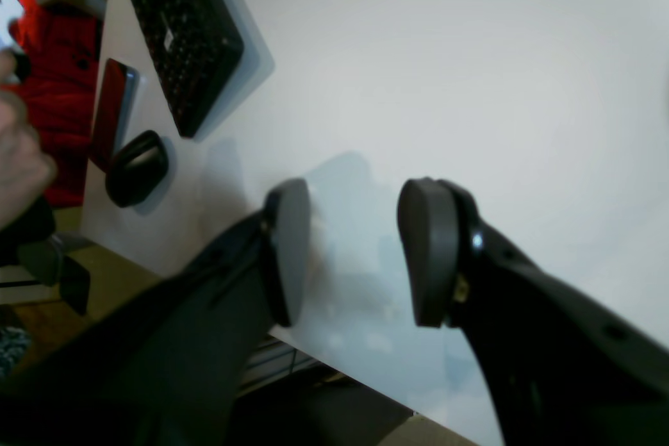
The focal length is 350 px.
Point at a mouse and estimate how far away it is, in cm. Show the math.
Position in the image: (138, 166)
Edges: (119, 151), (154, 187)
Span in the image = sqrt((154 - 119)^2 + (187 - 151)^2) = 50 px
Physical span ≈ 5.7 cm
Depth = focal length * physical span / span in the image = 350 * 5.7 / 50 = 39.9 cm
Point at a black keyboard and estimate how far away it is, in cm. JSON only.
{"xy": [187, 24], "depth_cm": 33.2}
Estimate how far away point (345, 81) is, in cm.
27.6
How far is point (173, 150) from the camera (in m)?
0.405
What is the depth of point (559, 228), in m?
0.194
